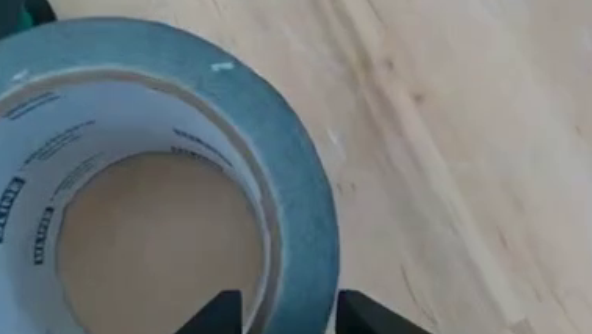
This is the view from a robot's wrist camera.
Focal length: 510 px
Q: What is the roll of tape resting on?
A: The roll of tape is resting on a light wooden surface.
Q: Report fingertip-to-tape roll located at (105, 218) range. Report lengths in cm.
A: roughly 9.8 cm
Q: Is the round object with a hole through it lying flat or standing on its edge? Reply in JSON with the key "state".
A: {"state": "lying flat"}
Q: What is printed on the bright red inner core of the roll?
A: The inner core isn't red; it is whitish, with dark printed text on it.
